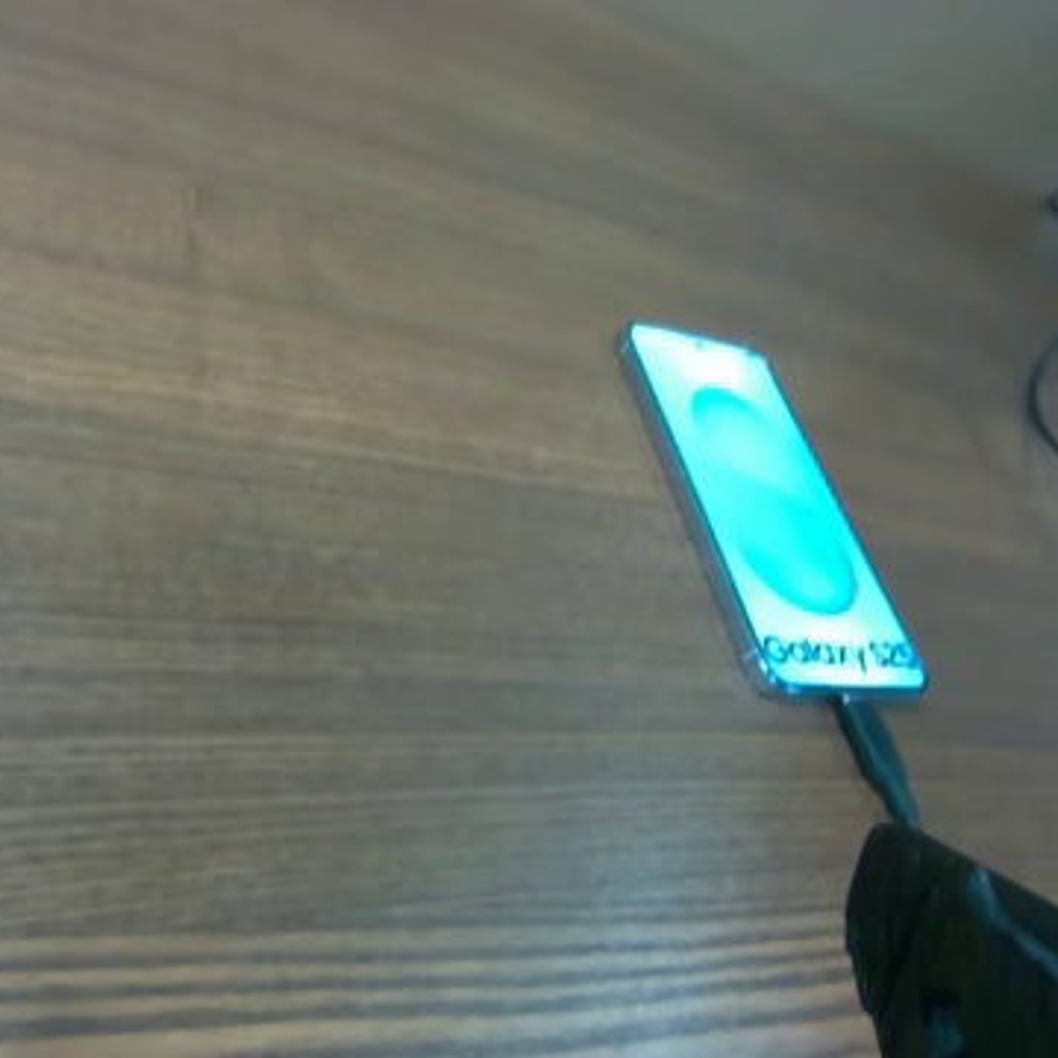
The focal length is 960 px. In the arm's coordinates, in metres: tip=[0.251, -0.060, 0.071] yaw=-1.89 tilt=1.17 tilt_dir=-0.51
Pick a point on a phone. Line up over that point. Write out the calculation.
Phone: at (824, 645)
Spot straight below the gripper: (176, 1031)
Gap right in the image ≈ 0.177 m
Gap up in the image ≈ 0.118 m
Image right, in the arm's axes = (cos(yaw), sin(yaw)) = (cos(-1.89), sin(-1.89)) = (-0.314, -0.949)
Image up, in the arm's axes = (-sin(yaw), cos(yaw)) = (0.949, -0.314)
Move = gap right × image right + gap up × image up = 0.177 × (-0.314, -0.949) + 0.118 × (0.949, -0.314) = (0.056, -0.205) m
Goal = tip + move = (0.251, -0.060) + (0.056, -0.205) = (0.307, -0.265) m
Length of the move = √(0.056² + (-0.205)²) = 0.213 m
Lined up to begin with (within 0.02 m)? 0.213 ≥ 0.02, so no
